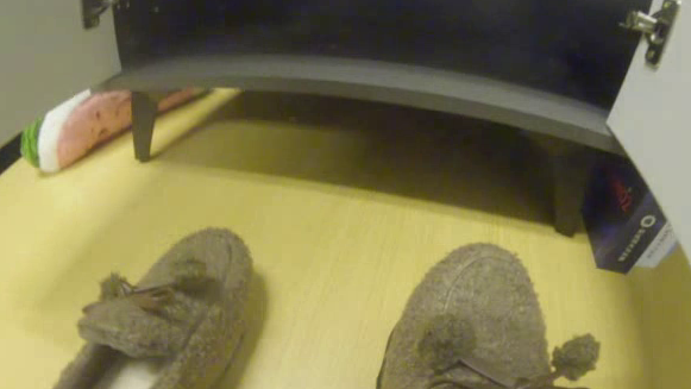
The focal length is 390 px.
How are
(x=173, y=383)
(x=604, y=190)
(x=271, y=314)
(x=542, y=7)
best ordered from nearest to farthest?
(x=173, y=383)
(x=271, y=314)
(x=604, y=190)
(x=542, y=7)

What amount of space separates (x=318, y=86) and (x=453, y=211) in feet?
0.507

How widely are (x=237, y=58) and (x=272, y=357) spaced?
0.868 ft

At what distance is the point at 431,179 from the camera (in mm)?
338

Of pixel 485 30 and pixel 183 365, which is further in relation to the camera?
pixel 485 30

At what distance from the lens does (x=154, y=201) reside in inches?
12.54

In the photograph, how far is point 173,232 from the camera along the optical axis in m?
0.285

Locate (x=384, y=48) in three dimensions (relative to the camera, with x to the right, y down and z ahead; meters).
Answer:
(0.030, -0.151, 0.321)

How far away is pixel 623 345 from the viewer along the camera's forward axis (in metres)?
0.187

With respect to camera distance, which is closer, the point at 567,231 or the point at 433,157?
the point at 567,231

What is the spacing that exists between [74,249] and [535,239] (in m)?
0.391

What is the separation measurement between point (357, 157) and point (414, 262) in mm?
148

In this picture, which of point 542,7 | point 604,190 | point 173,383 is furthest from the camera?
point 542,7

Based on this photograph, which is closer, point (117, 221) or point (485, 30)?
point (117, 221)

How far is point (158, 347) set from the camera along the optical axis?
14.7cm

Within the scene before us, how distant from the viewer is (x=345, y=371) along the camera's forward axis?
0.619ft

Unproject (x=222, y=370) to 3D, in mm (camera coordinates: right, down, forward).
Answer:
(-69, 102, 175)

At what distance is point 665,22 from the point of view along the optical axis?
0.503 ft

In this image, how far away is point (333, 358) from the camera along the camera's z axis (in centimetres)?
19.6

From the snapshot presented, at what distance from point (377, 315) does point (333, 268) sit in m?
0.051

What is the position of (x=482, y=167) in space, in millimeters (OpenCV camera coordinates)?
(132, -34, 356)

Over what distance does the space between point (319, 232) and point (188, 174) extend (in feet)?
0.529

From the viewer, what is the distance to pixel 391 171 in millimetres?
346
